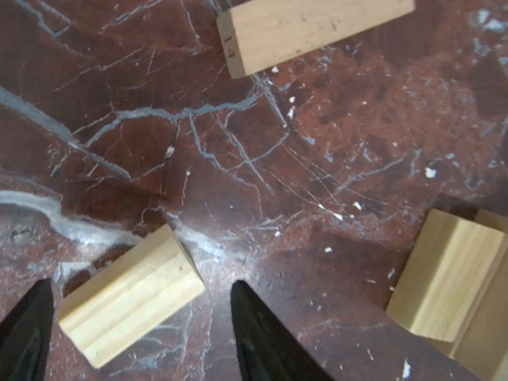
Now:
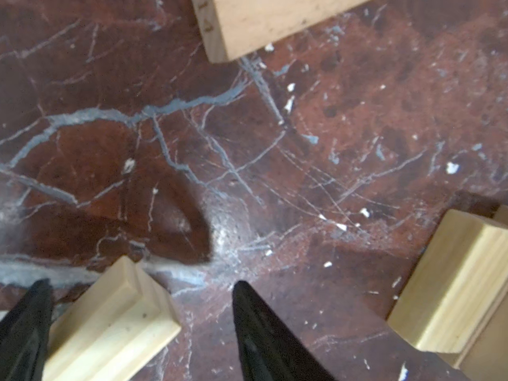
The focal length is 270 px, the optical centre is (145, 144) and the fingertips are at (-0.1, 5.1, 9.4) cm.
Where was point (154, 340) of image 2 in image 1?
[185, 292]
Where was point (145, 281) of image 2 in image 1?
[179, 245]
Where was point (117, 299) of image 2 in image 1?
[160, 251]
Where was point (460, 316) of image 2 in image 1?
[448, 303]
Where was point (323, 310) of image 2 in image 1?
[326, 293]
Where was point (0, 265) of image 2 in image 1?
[69, 223]
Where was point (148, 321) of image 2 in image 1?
[183, 274]
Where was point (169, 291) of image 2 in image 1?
[195, 259]
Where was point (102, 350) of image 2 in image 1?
[145, 293]
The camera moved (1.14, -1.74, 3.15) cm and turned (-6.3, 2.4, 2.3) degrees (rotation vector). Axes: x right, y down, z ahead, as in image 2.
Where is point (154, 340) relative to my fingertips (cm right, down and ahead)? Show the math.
Match in image 1: (185, 292)
Lens distortion: small
Corrected for the turn = (185, 292) rotated by (6.3, -2.4, -2.3) degrees = (177, 253)
Disparity in y = 253 - 340 = -87 px
Pixels from centre = 253 - 144 = 109 px
Depth = (focal length · move down - pixels from centre · move ahead) / disparity = (270 · (-1.74) - 109 · 3.15) / (-87) = (-469.8 - 343.35) / (-87) = -813.15 / (-87) = 9.3 cm
Right of the camera ≈ 0.3 cm
Down from the camera ≈ 6.4 cm
From the fingertips = (right, down, depth) - fingertips = (0.3, 6.4, 9.3) - (-0.1, 5.1, 9.4) = (0.4, 1.3, -0.1) cm
Is that point where the fingertips would close? maybe
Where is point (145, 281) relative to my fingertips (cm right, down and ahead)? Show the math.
Match in image 1: (179, 245)
Lens distortion: small
Corrected for the turn = (179, 245) rotated by (6.3, -2.4, -2.3) degrees = (170, 211)
Disparity in y = 211 - 281 = -70 px
Pixels from centre = 211 - 144 = 67 px
Depth = (focal length · move down - pixels from centre · move ahead) / disparity = (270 · (-1.74) - 67 · 3.15) / (-70) = (-469.8 - 211.05) / (-70) = -680.85 / (-70) = 9.7 cm
Right of the camera ≈ 0.0 cm
Down from the camera ≈ 4.6 cm
From the fingertips = (right, down, depth) - fingertips = (0.0, 4.6, 9.7) - (-0.1, 5.1, 9.4) = (0.1, -0.5, 0.3) cm
Is that point where the fingertips would close? yes
